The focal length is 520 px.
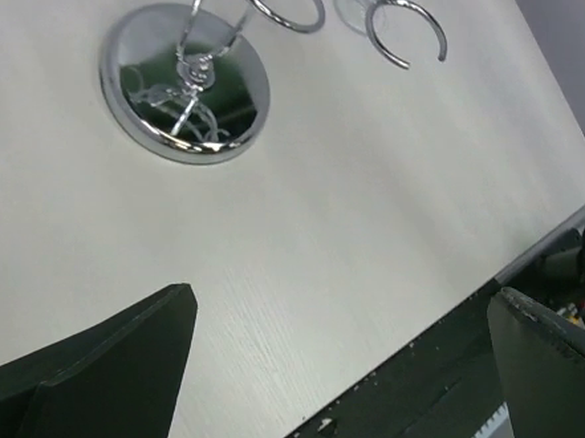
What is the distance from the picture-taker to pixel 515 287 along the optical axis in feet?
1.904

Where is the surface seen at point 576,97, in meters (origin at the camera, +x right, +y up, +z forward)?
(0.456, 0.196, 0.799)

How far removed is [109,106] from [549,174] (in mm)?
558

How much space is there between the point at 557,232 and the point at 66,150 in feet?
1.901

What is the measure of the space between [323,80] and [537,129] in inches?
13.55

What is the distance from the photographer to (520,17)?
0.752 metres

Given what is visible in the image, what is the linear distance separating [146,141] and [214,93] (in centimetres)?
7.4

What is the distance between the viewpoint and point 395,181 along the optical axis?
55.3cm

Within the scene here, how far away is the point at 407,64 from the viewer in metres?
0.593

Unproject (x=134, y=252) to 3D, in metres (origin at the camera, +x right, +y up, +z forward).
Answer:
(-0.122, -0.027, 0.412)

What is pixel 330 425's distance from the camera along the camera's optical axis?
0.440 meters

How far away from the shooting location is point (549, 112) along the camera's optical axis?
2.365ft

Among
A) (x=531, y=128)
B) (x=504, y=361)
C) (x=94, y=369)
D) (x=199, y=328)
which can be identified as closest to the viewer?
(x=94, y=369)

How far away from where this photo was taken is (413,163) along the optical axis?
57.1cm

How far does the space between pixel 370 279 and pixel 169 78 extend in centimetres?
25.8

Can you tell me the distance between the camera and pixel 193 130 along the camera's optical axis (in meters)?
0.446

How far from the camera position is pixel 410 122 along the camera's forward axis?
58.7 cm

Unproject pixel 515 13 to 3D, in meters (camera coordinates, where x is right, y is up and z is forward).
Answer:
(0.331, 0.305, 0.749)

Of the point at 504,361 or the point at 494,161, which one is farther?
the point at 494,161

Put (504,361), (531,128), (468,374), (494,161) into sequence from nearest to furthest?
(504,361)
(468,374)
(494,161)
(531,128)

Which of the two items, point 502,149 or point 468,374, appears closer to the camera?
point 468,374

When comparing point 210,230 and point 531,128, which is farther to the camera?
point 531,128

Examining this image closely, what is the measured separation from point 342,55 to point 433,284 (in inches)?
10.51
